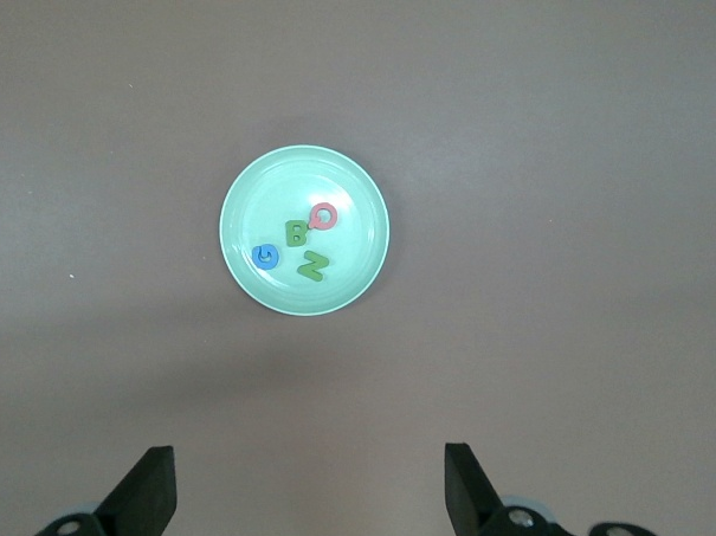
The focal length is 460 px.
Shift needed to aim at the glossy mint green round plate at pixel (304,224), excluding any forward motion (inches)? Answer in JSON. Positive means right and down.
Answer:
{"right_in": -1.1, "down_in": -3.5}
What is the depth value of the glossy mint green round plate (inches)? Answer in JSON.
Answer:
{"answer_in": 21.6}
